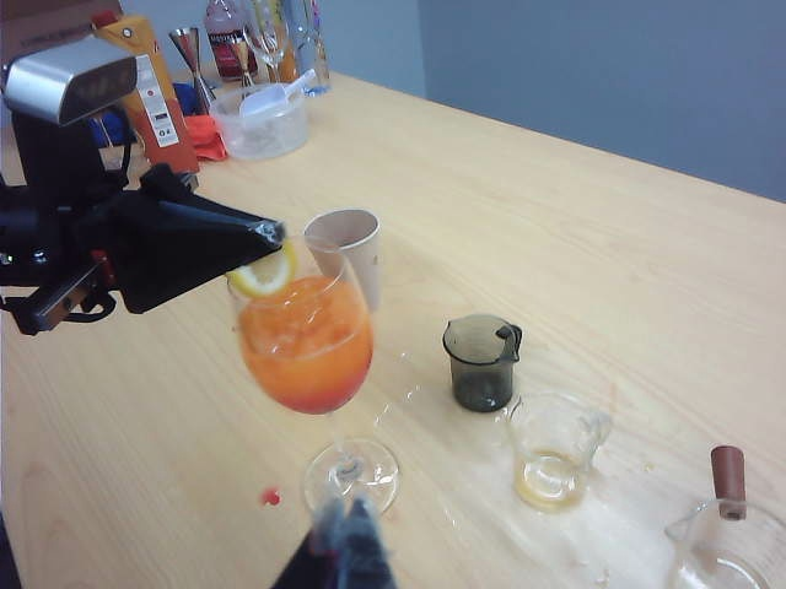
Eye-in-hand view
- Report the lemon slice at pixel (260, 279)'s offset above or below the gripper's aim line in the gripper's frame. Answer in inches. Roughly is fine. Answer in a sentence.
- The up/down offset of the lemon slice at pixel (260, 279) from the tool axis, in the gripper's frame, is 3 in down.
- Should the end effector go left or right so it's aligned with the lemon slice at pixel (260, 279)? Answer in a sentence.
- To center on the lemon slice at pixel (260, 279), the arm must translate left.
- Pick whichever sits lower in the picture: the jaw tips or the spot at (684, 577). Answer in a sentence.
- In the picture, the spot at (684, 577) appears lower than the jaw tips.
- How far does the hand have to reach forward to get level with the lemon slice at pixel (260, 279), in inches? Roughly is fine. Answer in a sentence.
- For the fingertips to be even with the lemon slice at pixel (260, 279), the arm must advance 8 in.
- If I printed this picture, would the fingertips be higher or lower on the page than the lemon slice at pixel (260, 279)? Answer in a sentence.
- In the picture, the fingertips appear lower than the lemon slice at pixel (260, 279).
